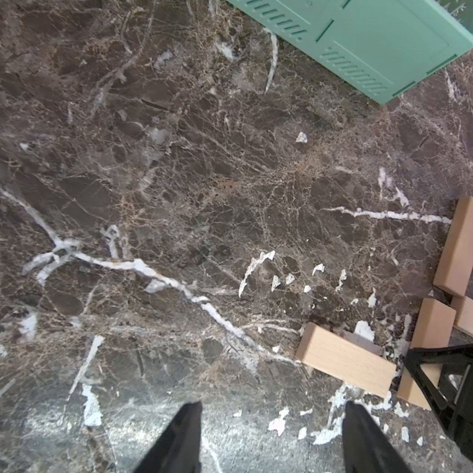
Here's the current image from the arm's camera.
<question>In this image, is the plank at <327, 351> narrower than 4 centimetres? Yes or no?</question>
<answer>yes</answer>
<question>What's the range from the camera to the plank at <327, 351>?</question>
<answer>approx. 24.2 centimetres</answer>
